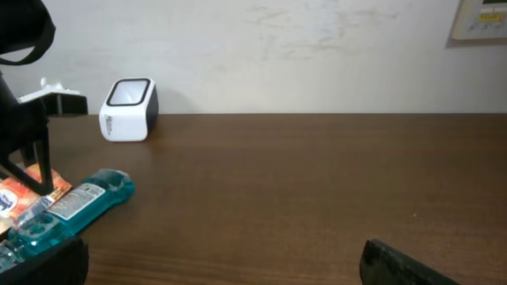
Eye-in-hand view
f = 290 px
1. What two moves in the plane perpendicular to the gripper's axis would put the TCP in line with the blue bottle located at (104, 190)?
Left 5.8 in and down 4.9 in
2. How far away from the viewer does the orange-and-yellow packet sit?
12.5 in
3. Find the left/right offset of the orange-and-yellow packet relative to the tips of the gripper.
Left 9.3 in
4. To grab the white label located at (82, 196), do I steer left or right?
Left
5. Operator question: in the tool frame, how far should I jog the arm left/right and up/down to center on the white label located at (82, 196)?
Left 6.7 in and down 4.9 in
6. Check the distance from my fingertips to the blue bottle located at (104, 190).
11.8 in
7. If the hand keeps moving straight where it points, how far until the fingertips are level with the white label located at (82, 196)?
8.5 in
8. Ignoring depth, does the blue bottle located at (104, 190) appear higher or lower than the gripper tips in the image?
Higher
